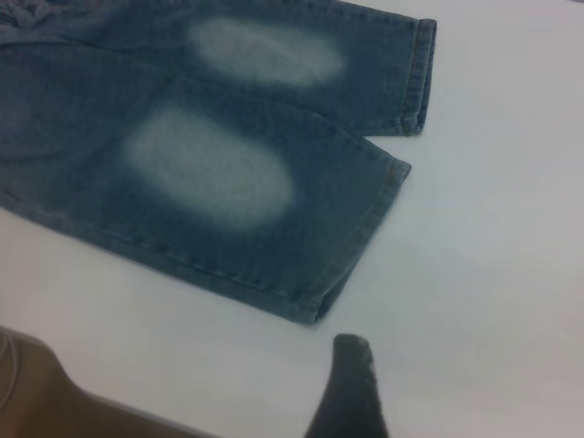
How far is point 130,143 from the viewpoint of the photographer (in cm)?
50.9

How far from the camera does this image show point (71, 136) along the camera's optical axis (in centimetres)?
51.1

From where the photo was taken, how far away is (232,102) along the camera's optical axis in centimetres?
52.7

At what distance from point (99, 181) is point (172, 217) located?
0.254 feet

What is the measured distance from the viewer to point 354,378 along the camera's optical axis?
10.2 cm

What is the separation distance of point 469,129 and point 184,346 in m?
0.321

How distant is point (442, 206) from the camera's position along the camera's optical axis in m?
0.475

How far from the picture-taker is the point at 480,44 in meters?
0.575

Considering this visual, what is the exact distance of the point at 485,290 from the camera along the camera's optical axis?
0.434 meters

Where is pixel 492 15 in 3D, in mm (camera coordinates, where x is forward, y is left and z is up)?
(599, -219, 223)

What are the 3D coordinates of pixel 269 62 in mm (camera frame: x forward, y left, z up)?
(548, 17, 159)

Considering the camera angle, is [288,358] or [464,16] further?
[464,16]

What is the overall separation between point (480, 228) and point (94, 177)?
1.096 feet

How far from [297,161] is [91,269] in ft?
0.643

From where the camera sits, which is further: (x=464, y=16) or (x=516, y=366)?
(x=464, y=16)

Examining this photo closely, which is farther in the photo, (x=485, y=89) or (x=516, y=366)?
(x=485, y=89)

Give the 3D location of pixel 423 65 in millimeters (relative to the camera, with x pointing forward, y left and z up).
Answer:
(545, -134, 155)

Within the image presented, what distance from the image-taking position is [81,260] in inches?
17.94

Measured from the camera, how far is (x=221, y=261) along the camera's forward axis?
1.473ft

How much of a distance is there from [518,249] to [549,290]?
4.0 cm

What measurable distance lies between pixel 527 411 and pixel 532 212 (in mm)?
168
